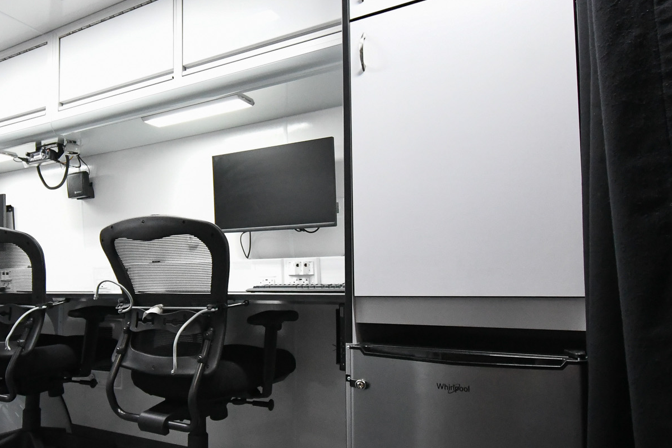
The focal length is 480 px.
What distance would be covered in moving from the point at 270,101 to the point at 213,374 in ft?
4.51

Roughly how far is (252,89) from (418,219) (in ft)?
3.76

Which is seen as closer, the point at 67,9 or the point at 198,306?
the point at 198,306

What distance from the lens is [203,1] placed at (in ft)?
7.68

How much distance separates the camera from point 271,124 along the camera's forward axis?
264cm

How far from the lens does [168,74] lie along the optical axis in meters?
2.34

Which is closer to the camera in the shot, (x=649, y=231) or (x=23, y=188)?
(x=649, y=231)

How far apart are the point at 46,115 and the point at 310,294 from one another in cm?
208

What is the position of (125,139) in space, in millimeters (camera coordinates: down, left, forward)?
(-518, 1312, 2817)

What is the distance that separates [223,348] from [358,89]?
3.87ft

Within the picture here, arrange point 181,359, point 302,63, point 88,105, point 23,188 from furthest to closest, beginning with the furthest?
point 23,188
point 88,105
point 302,63
point 181,359

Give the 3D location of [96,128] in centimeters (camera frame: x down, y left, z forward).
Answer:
(-54, 137, 256)

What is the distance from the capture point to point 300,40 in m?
2.08

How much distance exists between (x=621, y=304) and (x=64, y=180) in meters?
3.36

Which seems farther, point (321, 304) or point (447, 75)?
point (321, 304)

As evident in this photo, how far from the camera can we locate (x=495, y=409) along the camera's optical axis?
1210mm

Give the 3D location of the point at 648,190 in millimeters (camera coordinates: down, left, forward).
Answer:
(-27, -265, 472)

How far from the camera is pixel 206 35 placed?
2.28m

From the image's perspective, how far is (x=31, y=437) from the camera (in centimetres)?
205

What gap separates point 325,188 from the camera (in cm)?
228

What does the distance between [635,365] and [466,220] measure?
0.90 m

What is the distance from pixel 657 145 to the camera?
475 millimetres

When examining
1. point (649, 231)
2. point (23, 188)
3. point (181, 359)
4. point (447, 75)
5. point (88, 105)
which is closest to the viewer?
point (649, 231)
